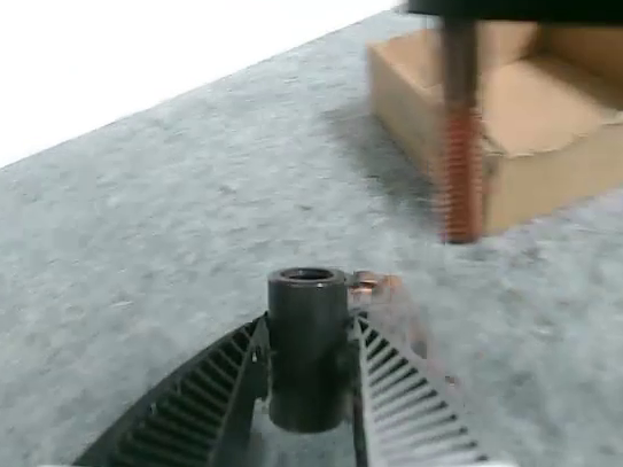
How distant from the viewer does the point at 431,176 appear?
307 millimetres

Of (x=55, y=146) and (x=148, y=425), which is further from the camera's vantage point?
(x=55, y=146)

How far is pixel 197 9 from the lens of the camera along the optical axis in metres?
0.431

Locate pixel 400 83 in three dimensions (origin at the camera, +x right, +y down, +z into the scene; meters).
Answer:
(0.053, -0.089, 0.310)

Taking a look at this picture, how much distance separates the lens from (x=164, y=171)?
14.53 inches

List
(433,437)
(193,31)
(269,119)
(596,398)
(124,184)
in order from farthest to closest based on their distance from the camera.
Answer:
1. (193,31)
2. (269,119)
3. (124,184)
4. (596,398)
5. (433,437)

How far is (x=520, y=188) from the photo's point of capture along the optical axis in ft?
0.831

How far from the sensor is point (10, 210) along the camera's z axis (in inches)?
14.41

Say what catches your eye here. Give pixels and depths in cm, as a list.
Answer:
- sleeve (305, 340): 12.4 cm

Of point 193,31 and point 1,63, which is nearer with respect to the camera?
point 1,63

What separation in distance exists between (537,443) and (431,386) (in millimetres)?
116

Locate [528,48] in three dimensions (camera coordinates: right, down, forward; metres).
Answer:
(0.160, -0.136, 0.391)

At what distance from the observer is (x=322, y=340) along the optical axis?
12.5 centimetres

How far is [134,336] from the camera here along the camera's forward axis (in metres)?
0.258

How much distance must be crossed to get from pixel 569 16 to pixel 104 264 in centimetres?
28.5

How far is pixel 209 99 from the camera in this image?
1.451ft

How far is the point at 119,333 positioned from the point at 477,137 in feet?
0.717

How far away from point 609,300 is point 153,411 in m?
0.208
